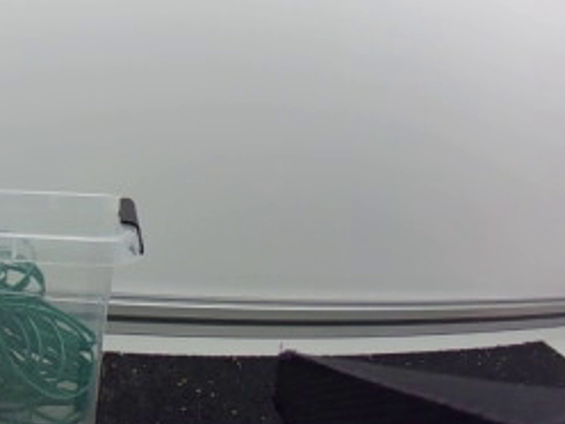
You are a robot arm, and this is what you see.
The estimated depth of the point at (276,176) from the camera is 650 millimetres.
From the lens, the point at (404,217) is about 719 millimetres away.
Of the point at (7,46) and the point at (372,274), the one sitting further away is the point at (372,274).
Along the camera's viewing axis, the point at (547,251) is 829 millimetres out.
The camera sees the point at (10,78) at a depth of 528 millimetres.
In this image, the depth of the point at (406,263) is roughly 734 millimetres.
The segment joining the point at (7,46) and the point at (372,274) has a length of 559 millimetres.
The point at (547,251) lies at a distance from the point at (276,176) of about 528 millimetres.
